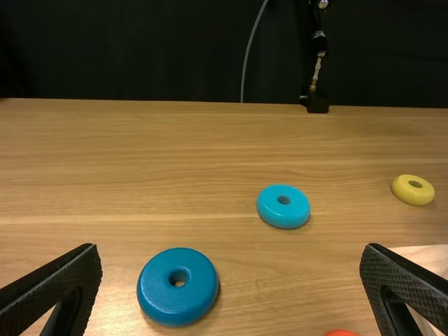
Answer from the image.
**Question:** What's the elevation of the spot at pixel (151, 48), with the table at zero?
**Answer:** 8.8 centimeters.

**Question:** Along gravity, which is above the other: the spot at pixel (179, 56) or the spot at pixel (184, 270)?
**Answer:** The spot at pixel (179, 56).

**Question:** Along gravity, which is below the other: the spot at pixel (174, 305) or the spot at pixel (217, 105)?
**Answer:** The spot at pixel (217, 105).

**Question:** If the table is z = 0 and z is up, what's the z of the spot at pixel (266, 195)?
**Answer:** 1.9 centimeters.

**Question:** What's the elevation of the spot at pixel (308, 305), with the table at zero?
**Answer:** 0.0 centimeters.

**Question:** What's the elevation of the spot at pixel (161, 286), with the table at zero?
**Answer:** 2.0 centimeters.

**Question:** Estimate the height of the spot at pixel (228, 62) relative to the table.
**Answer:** 6.5 centimeters.

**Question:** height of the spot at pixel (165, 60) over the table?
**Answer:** 6.3 centimeters.

